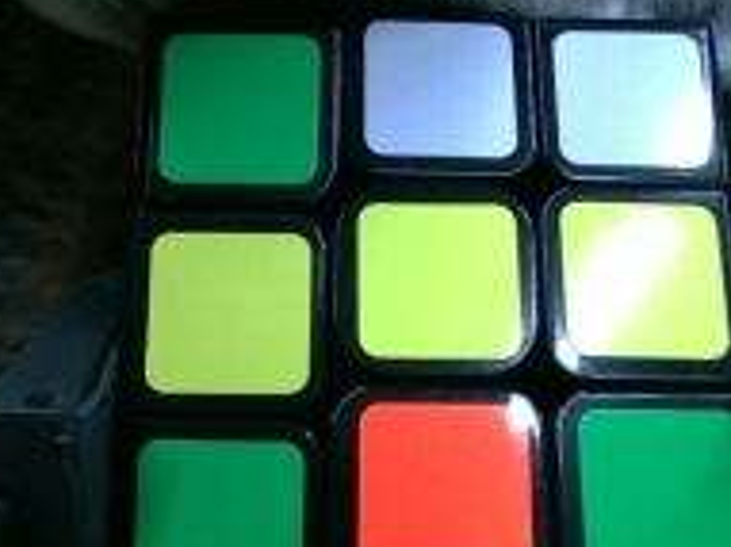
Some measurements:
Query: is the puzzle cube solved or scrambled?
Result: it's scrambled, since the side facing the camera has mixed colours.
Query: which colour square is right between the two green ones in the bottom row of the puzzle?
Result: the red one is between them.
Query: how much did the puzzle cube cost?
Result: can't tell from the photo.
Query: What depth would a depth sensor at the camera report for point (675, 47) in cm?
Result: Roughly 9.9 cm from the viewpoint.
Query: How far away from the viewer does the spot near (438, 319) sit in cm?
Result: Maybe 8.8 cm.
